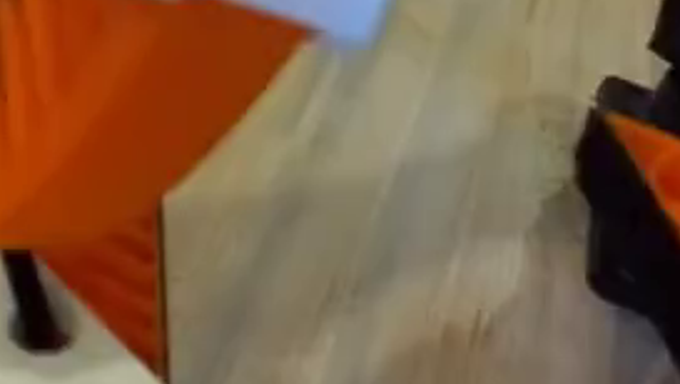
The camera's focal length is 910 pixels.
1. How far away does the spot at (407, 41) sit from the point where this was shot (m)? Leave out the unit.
0.582
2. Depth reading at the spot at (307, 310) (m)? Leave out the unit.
0.386
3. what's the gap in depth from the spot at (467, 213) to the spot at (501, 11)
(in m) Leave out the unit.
0.185
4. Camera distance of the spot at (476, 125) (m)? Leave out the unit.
0.536
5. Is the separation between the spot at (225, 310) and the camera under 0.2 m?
No.
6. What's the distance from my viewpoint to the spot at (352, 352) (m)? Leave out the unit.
0.379
